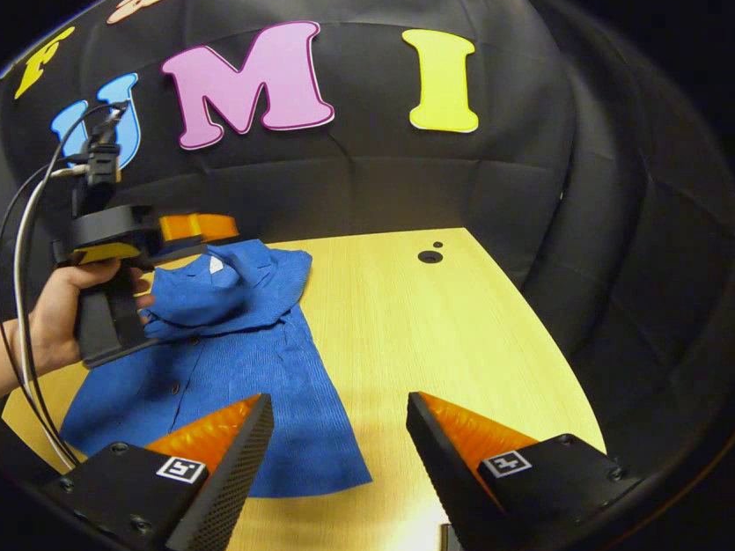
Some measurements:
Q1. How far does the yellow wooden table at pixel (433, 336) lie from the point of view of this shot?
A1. I'd say 41.2 cm.

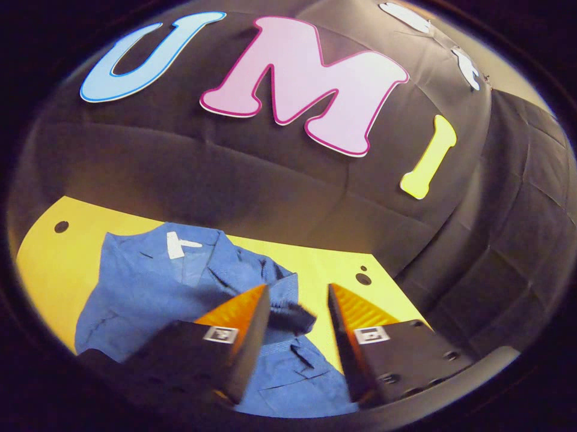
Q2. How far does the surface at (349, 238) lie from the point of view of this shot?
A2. I'd say 53.5 cm.

